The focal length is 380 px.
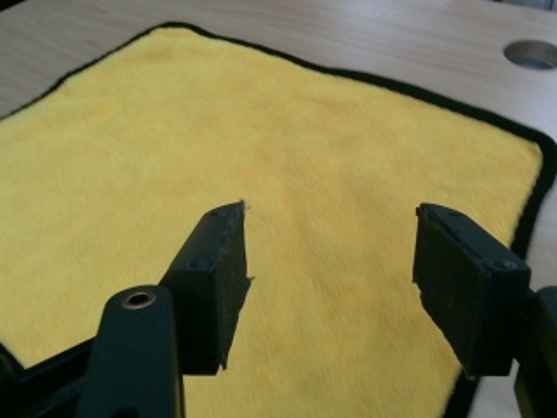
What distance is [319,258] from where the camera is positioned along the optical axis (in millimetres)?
207

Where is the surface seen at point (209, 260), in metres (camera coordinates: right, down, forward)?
(-0.013, 0.010, 0.075)

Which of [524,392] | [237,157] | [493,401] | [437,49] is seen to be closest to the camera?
[524,392]

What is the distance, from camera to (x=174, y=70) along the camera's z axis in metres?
0.34

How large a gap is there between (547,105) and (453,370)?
21.5 centimetres

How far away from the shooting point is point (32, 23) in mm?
438

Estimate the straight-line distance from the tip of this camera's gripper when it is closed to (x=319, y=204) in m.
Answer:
0.12

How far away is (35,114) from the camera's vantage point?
324 millimetres

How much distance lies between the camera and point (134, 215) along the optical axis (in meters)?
0.24

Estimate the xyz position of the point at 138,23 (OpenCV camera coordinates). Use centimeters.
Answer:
(-15.0, -19.9, 41.3)

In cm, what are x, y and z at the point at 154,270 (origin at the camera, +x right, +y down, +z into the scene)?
(-6.9, 3.4, 21.4)

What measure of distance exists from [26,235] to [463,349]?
255 mm

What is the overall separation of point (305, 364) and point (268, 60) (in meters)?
0.27

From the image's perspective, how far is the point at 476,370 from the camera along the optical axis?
7.2 centimetres

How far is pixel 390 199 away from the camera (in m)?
0.23

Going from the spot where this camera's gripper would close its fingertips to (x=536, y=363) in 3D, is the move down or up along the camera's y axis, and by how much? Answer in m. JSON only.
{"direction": "down", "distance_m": 0.021}

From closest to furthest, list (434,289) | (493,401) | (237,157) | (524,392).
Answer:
(524,392) → (434,289) → (493,401) → (237,157)

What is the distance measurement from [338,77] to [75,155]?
0.21 metres

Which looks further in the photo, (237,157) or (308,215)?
(237,157)

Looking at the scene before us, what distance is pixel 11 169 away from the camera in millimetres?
283

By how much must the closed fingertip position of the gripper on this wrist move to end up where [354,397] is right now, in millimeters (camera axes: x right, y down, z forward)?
(17, 75, 50)

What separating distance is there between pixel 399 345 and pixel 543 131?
0.19m

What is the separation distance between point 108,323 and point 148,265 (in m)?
0.16

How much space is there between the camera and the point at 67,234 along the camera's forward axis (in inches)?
9.38

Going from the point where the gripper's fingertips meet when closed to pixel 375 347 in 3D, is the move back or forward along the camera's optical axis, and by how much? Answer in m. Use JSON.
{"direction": "forward", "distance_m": 0.062}

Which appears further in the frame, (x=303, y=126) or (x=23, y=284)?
(x=303, y=126)

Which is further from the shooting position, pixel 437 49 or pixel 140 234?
pixel 437 49
